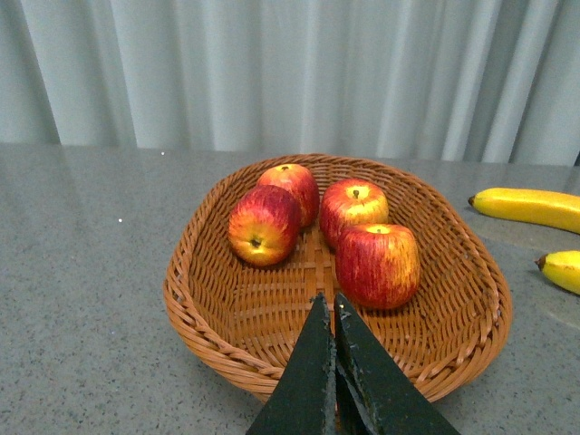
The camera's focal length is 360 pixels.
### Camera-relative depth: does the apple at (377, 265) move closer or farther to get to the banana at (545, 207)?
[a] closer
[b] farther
[b]

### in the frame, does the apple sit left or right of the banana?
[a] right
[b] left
[b]

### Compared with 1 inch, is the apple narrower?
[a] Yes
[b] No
[b]

